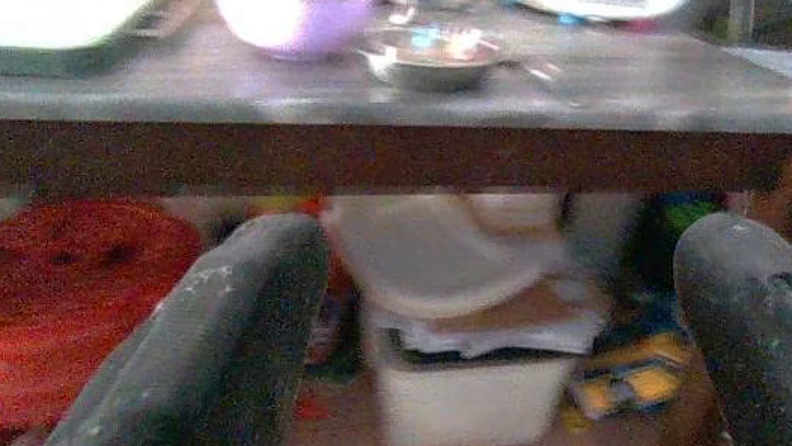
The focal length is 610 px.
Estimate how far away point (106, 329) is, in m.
0.614
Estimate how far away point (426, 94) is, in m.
0.514
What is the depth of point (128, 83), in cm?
47.1
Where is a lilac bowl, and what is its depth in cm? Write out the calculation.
Location: (298, 17)
Endpoints: (220, 13), (371, 19)
Size in pixels = sqrt((371 - 220)^2 + (19 - 13)^2) = 151 px
Physical size: about 13.3 cm
Distance from the camera = focal length * physical size / size in pixels = 610 * 13.3 / 151 = 53.7 cm
